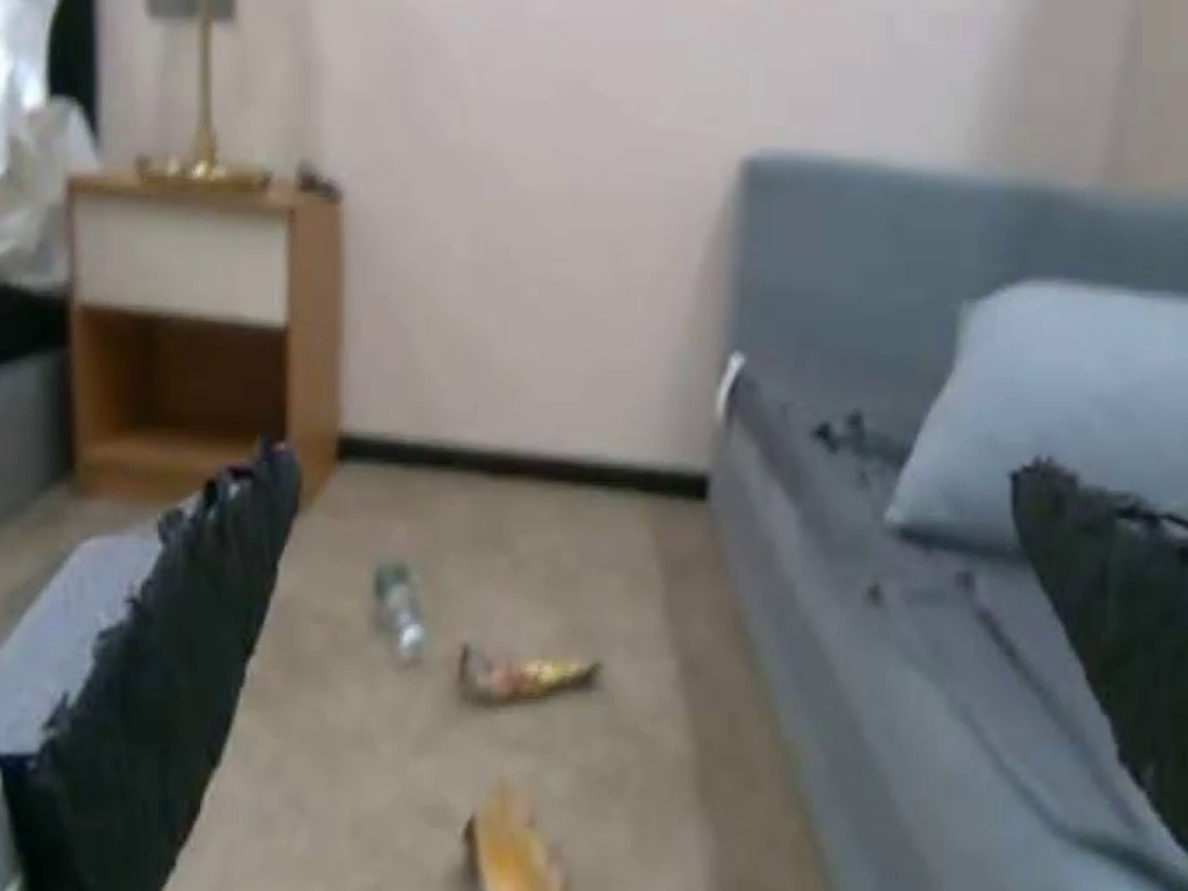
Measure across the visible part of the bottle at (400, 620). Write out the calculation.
Actual span ~ 13.8 cm
Edges: (387, 565), (410, 661)
Span in pixels = sqrt((410 - 387)**2 + (661 - 565)**2) = 99 px
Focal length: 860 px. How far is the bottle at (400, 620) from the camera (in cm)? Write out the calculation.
Distance = focal length * actual span / span in pixels = 860 * 13.8 / 99 = 119.9 cm
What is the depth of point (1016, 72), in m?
1.740
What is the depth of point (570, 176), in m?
1.796
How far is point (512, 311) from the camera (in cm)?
185.0
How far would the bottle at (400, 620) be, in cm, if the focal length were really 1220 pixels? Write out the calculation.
Distance = focal length * actual span / span in pixels = 1220 * 13.8 / 99 = 170.1 cm
